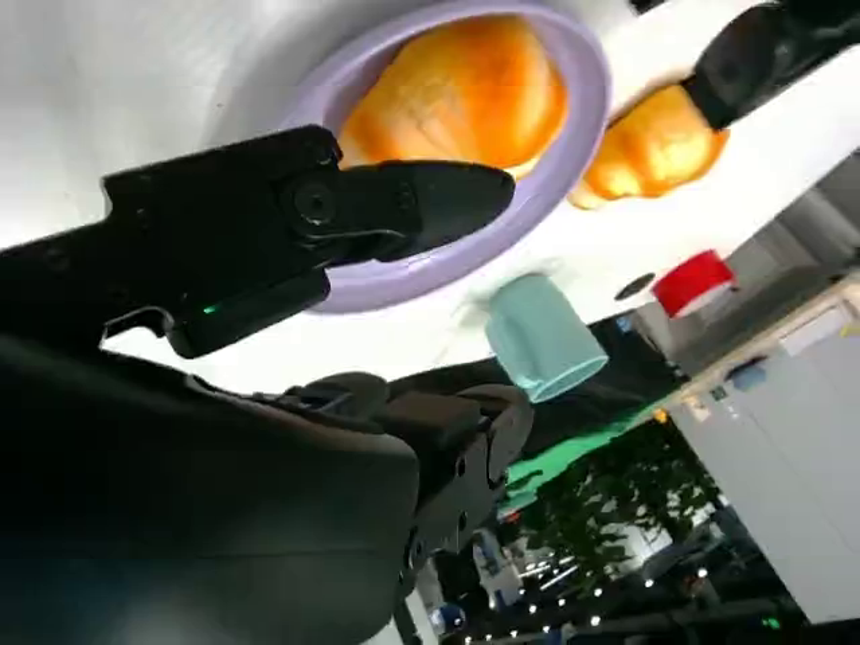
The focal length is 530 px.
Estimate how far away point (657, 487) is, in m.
3.54
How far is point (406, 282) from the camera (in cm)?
33.6
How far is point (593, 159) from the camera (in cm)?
31.5
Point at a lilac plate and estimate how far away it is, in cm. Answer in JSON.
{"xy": [327, 94], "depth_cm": 18.4}
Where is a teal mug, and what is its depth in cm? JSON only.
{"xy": [542, 343], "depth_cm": 44.8}
